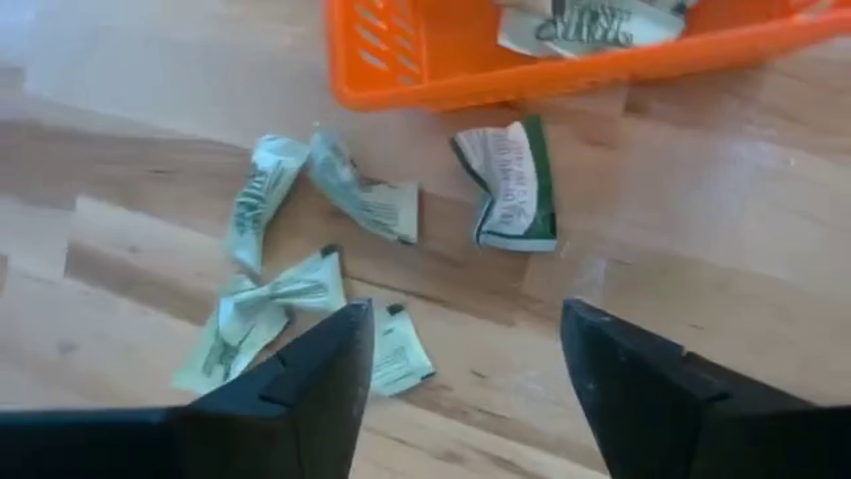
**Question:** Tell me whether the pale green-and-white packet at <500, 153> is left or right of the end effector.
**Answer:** To grasp the pale green-and-white packet at <500, 153>, the jaws have to slide right.

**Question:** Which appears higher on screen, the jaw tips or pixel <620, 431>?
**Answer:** In the image, the jaw tips appear higher than pixel <620, 431>.

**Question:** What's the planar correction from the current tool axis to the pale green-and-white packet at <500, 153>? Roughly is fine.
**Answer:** To line the gripper up with the pale green-and-white packet at <500, 153> in its own frame, it should move 1 inch to the right and 1 inch up.

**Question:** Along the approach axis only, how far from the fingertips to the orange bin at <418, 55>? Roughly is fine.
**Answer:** In the pointing direction, the distance still to close between the jaws and the orange bin at <418, 55> is 3 inches.

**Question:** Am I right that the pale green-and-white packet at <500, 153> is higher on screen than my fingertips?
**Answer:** Yep.

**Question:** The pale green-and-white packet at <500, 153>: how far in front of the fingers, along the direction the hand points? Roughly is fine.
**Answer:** In the pointing direction, the distance still to close between the jaws and the pale green-and-white packet at <500, 153> is 3 inches.

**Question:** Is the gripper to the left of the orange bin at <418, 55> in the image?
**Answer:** nope

